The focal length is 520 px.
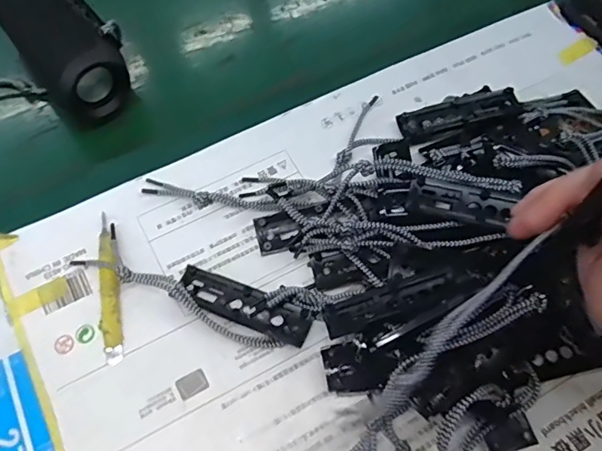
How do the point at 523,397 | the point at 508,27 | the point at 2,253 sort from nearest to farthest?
the point at 523,397, the point at 2,253, the point at 508,27

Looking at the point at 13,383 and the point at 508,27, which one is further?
the point at 508,27

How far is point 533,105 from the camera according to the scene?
44.5 cm

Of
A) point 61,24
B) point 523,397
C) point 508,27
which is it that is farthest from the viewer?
point 508,27

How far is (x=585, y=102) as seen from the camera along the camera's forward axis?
46.3 cm

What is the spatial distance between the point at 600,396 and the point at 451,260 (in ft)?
0.431

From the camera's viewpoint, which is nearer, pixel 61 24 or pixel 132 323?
pixel 132 323

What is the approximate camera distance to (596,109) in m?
0.451

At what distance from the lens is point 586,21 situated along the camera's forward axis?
49.2 centimetres

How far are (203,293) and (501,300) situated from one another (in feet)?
0.650

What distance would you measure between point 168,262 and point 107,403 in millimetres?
106

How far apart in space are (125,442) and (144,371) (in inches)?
1.77

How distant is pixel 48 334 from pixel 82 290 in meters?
0.037

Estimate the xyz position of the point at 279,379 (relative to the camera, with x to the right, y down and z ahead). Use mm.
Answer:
(-16, 103, 349)

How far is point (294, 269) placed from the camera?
38.2 centimetres

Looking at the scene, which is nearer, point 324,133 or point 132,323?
point 132,323

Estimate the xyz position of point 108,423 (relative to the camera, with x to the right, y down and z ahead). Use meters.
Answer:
(-0.126, 0.129, 0.334)

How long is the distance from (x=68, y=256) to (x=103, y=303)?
49mm

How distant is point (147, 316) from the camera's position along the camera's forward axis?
365mm

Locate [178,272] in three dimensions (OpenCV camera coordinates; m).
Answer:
(-0.091, 0.034, 0.381)

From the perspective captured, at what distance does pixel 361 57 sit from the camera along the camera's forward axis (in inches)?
24.35

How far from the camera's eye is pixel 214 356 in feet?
1.168

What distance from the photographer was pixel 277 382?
1.143 ft
